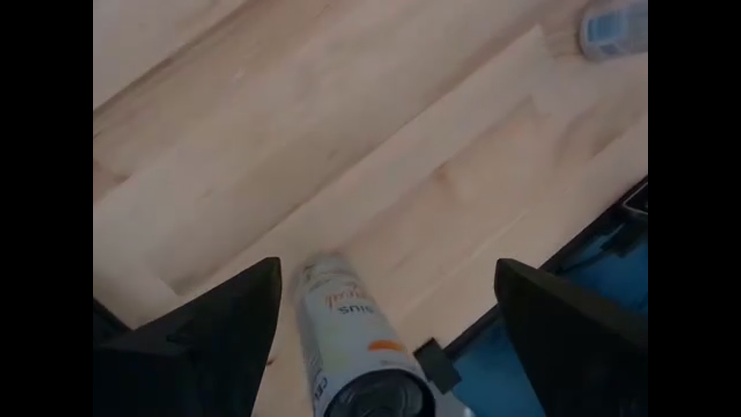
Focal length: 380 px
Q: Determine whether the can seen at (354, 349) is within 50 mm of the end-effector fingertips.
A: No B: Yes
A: A
